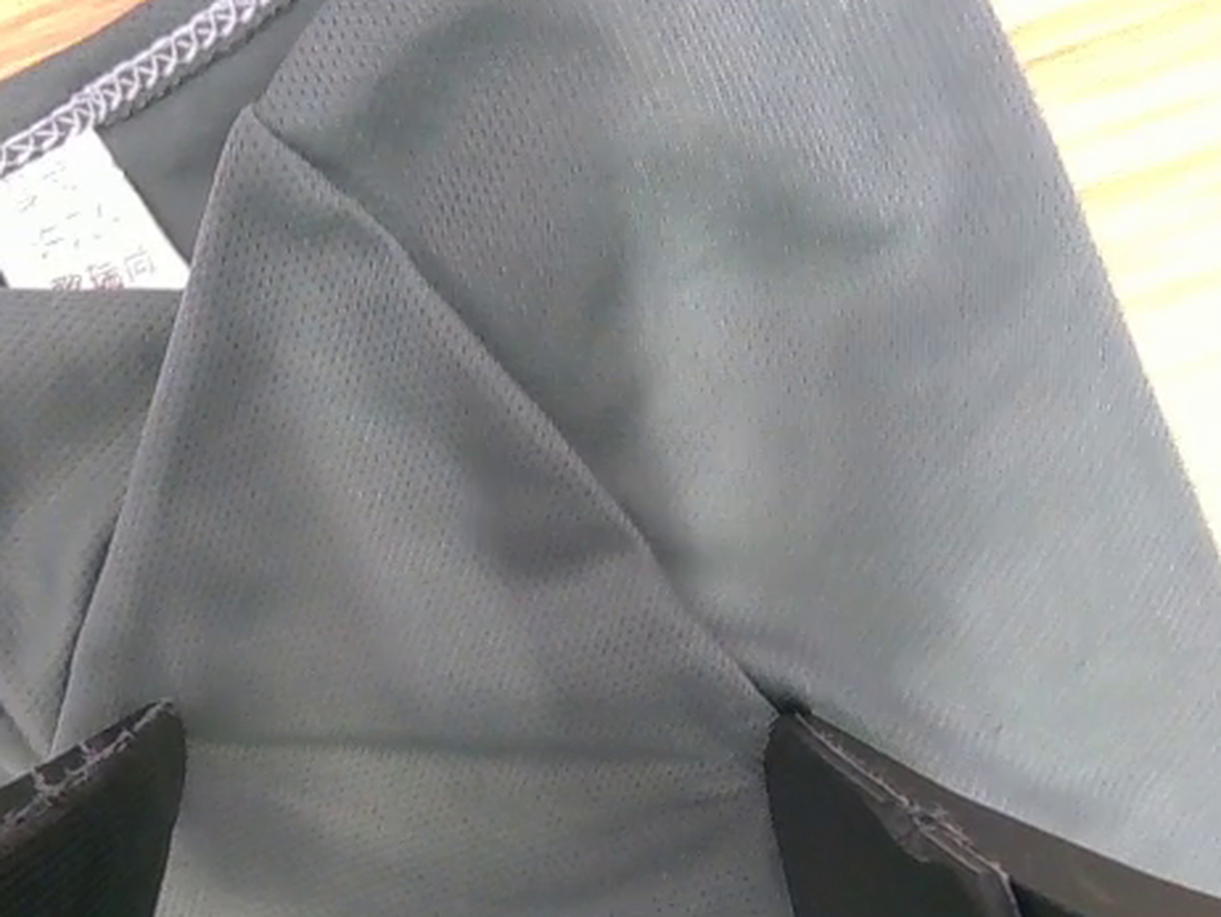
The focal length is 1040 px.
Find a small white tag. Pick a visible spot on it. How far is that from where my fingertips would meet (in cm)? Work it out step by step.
Where the fingertips would meet: at (483, 727), depth ≈ 14.9 cm
Small white tag: at (67, 225), depth ≈ 13.9 cm
Ahead = object depth - fingertip depth = 13.9 - 14.9 = -1.0 cm
Right of the fingertips ≈ -5.6 cm
Down from the fingertips ≈ -6.9 cm
Total distance = sqrt(ahead^2 + right^2 + down^2) = sqrt((-1.0)^2 + (-5.6)^2 + (-6.9)^2) = 8.9 cm
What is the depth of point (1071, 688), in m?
0.149
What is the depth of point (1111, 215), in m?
0.136
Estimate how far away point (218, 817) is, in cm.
15.2
